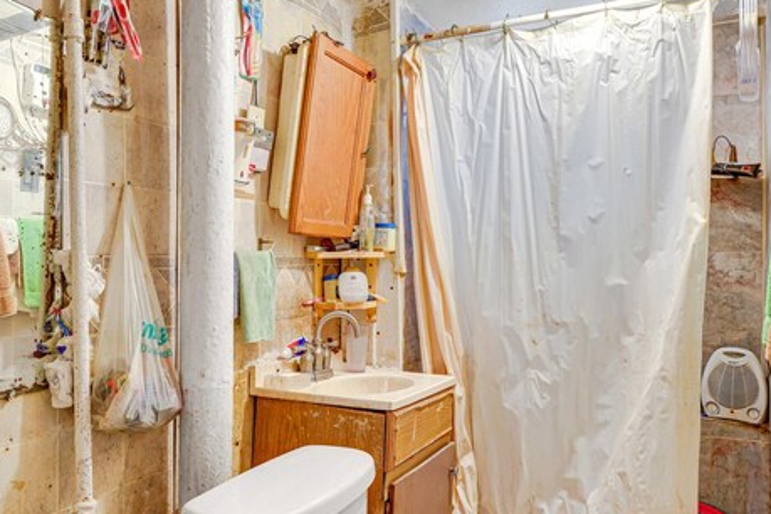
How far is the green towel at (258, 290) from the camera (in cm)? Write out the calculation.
Endpoints: (254, 250), (260, 343)
Actual size ~ 30.3 cm
Apparent size = sqrt((260 - 254)**2 + (343 - 250)**2) = 93 px
Focal length ~ 560 px
Depth = focal length * actual size / apparent size = 560 * 30.3 / 93 = 182.5 cm
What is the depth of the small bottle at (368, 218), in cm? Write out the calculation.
Endpoints: (367, 185), (367, 250)
Actual size ~ 26.4 cm
Apparent size = 250 - 185 = 65 px
Depth = focal length * actual size / apparent size = 560 * 26.4 / 65 = 227.4 cm
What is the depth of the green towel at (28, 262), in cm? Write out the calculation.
Endpoints: (30, 216), (36, 309)
Actual size ~ 21.1 cm
Apparent size = sqrt((36 - 30)**2 + (309 - 216)**2) = 93 px
Depth = focal length * actual size / apparent size = 560 * 21.1 / 93 = 127.1 cm
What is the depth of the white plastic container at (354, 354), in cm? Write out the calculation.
Endpoints: (356, 336), (355, 372)
Actual size ~ 14.4 cm
Apparent size = sqrt((356 - 355)**2 + (372 - 336)**2) = 36 px
Depth = focal length * actual size / apparent size = 560 * 14.4 / 36 = 224.0 cm
